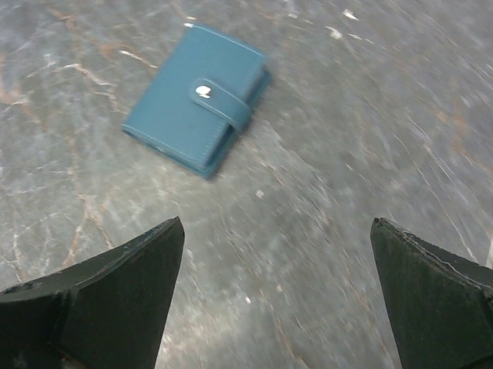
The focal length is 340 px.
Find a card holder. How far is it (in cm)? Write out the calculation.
Position in the image: (188, 118)
Endpoints: (165, 155), (240, 41)
Apparent span = sqrt((240 - 165)^2 + (155 - 41)^2) = 136 px
True span: about 10.6 cm
Distance from the camera = focal length * true span / apparent span = 340 * 10.6 / 136 = 26.5 cm
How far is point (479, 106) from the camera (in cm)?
28.9
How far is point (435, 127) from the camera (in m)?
0.282
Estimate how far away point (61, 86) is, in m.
0.275
